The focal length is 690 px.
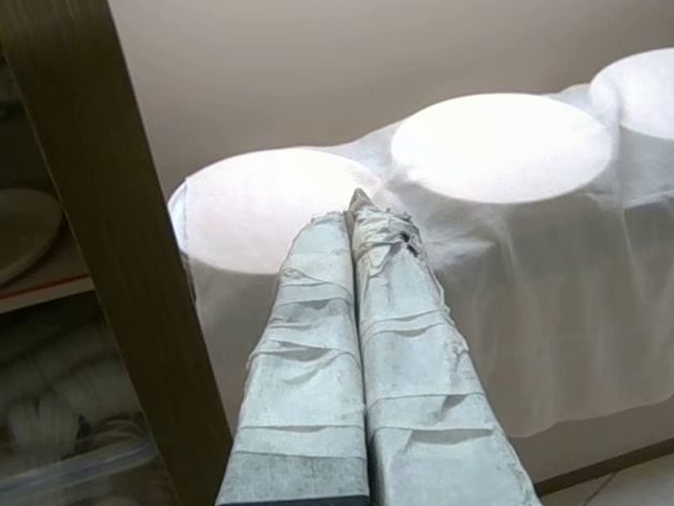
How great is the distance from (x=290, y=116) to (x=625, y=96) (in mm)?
431

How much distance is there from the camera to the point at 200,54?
0.872 metres

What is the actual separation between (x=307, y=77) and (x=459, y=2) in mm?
230

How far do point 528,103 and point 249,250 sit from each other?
42.7cm

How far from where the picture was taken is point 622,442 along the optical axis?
0.977 meters

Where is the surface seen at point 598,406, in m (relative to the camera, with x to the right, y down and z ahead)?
(0.327, 0.192, 0.874)

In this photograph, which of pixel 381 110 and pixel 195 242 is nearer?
pixel 195 242

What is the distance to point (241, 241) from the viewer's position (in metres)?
0.705

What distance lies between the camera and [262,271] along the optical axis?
26.28 inches

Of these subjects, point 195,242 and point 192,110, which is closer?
point 195,242

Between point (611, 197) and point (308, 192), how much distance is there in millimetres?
327

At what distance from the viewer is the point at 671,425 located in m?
0.993

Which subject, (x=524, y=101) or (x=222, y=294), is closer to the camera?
(x=222, y=294)

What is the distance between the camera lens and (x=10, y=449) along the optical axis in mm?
798

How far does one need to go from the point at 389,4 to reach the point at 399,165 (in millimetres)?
248

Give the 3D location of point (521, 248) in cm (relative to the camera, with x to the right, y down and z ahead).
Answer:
(19.1, -0.4, 73.0)

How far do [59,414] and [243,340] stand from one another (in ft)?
1.047

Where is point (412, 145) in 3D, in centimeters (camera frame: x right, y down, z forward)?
(9.0, -13.0, 84.1)

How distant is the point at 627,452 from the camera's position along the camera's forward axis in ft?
3.276

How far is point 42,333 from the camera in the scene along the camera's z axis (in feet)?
3.156

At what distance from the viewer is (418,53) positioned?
966 millimetres
